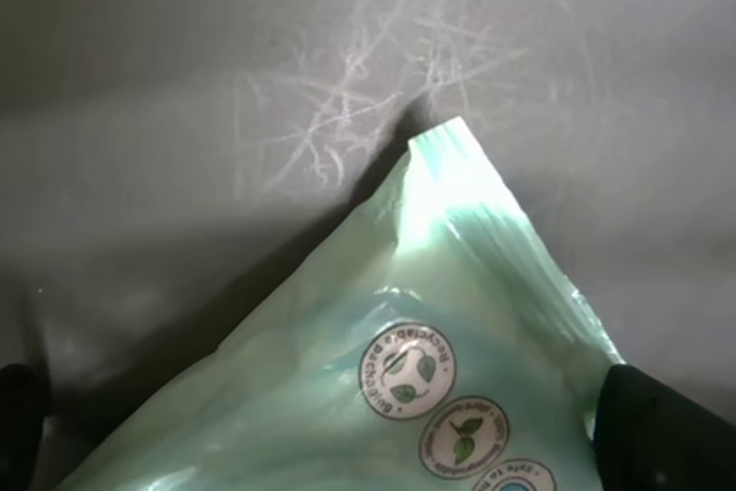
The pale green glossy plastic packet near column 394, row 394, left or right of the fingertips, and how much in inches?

Right: 0.5in

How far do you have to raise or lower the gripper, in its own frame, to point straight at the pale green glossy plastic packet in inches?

Up: 0.4in

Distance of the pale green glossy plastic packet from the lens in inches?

3.3in

